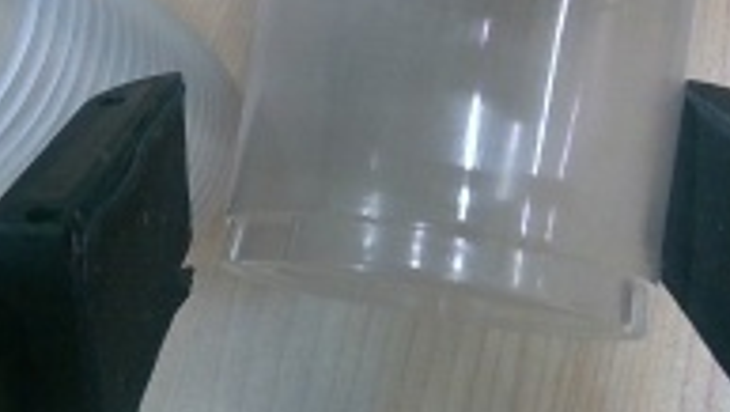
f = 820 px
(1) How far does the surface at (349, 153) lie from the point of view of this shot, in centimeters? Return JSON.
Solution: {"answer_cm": 8}
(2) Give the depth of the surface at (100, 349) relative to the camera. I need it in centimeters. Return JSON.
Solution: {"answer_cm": 8}
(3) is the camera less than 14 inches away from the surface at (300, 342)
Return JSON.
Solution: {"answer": true}
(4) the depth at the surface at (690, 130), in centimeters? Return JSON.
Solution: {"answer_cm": 9}
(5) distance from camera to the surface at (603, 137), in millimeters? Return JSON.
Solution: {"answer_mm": 83}
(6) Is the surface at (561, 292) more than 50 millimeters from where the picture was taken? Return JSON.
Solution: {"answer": true}
